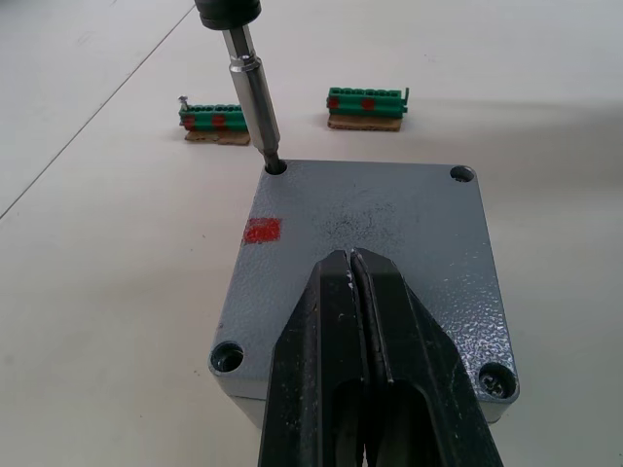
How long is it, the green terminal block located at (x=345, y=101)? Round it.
approx. 4 cm
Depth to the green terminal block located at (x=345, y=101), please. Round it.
approx. 21 cm
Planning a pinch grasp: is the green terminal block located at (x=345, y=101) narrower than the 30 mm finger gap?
yes
